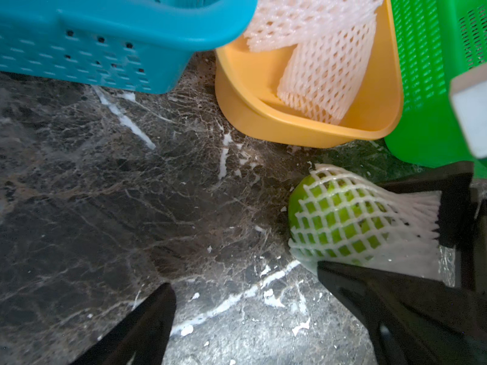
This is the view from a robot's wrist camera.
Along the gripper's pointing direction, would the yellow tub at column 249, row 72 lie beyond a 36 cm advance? No
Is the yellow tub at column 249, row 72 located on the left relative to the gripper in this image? Yes
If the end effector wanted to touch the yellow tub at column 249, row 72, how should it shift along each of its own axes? 1.7 cm to the left; 8.3 cm up; 15.4 cm forward
